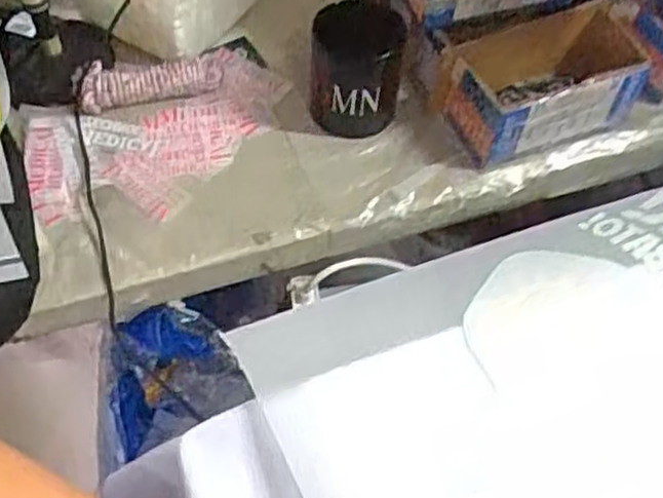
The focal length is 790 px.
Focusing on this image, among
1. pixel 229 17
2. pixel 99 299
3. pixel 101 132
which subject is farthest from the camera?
pixel 229 17

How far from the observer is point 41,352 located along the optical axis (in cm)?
134.2

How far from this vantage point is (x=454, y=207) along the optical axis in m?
0.709

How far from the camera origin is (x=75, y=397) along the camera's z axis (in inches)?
54.77

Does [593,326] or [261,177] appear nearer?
[593,326]

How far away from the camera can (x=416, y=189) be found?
704mm

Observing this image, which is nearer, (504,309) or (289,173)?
(504,309)

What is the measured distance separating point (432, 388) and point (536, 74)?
0.416 m

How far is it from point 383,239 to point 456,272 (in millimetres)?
199

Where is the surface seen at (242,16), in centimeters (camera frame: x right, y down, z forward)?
(-9.5, -24.8, 83.9)

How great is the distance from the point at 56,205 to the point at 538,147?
431 millimetres

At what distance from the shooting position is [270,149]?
722 millimetres

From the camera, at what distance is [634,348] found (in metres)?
0.470

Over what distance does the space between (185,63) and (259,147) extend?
0.120 meters

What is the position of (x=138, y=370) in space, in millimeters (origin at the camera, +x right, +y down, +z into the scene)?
(-175, 109, 716)

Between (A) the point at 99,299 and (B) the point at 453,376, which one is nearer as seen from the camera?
(B) the point at 453,376

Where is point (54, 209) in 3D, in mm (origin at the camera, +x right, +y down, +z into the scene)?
(-239, -34, 679)

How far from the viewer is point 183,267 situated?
2.120 feet

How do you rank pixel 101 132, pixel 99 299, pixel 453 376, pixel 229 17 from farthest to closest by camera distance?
pixel 229 17
pixel 101 132
pixel 99 299
pixel 453 376

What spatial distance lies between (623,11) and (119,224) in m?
0.501

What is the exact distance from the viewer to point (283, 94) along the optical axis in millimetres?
757

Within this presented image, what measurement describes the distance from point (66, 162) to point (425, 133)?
1.094 feet

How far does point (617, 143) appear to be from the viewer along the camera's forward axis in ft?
2.416
